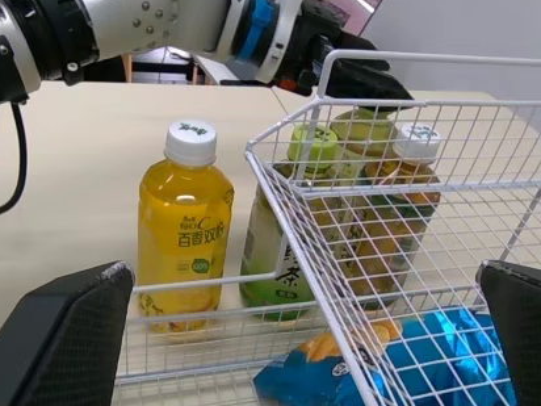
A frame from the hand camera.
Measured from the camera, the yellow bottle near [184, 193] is 30.1 centimetres away.
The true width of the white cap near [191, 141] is 2.8 centimetres.
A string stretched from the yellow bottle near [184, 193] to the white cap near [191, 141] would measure 3.3 centimetres.
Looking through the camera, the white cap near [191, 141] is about 28.5 centimetres away.
